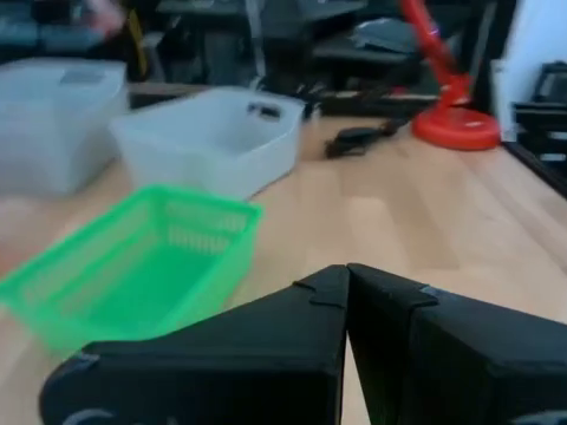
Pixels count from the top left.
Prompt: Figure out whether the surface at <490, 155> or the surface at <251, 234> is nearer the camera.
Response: The surface at <251, 234>

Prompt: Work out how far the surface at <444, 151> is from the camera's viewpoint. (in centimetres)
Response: 55.9cm

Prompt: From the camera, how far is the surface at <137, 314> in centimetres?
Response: 28.9cm

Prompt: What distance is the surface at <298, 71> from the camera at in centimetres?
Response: 67.8cm

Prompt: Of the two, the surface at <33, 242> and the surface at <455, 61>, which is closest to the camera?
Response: The surface at <33, 242>

